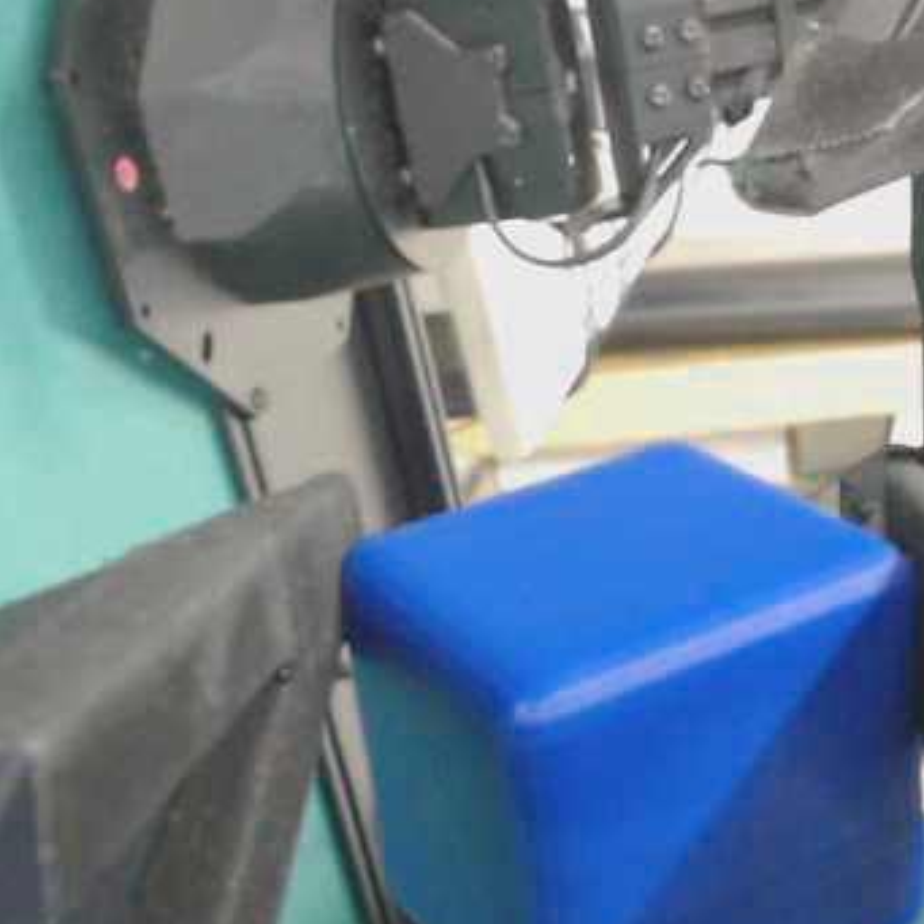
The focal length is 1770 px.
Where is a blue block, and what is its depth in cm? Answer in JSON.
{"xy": [632, 730], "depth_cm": 13.0}
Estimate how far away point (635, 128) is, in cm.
58.6
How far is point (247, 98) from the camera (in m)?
0.557
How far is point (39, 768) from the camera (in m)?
0.092
